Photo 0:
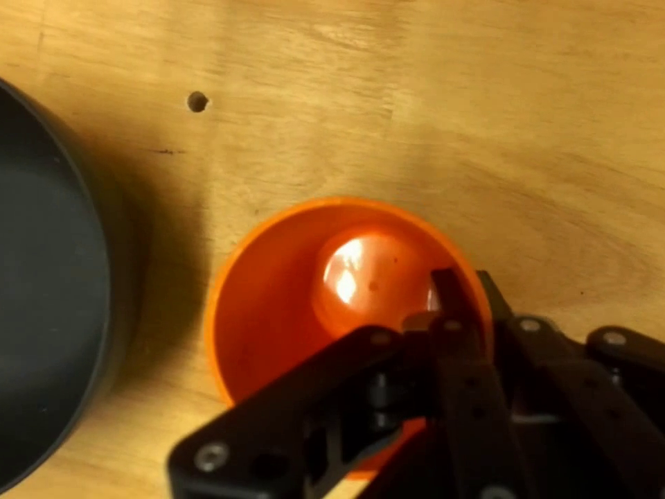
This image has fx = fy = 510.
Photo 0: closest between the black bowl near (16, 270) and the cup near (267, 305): The cup.
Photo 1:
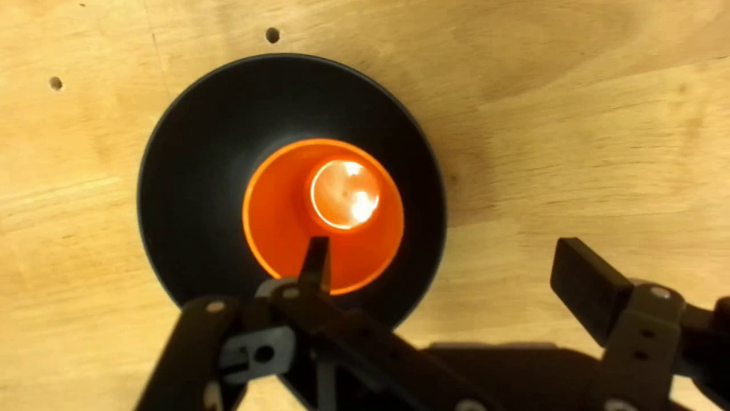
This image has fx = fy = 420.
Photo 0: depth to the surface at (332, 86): 231 mm.
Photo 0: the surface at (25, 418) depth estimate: 246 mm.
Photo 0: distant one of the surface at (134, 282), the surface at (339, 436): The surface at (134, 282).
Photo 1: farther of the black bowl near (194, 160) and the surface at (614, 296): The black bowl near (194, 160).
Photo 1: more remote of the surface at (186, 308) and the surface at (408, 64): The surface at (408, 64).
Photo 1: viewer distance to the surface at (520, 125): 269 mm.
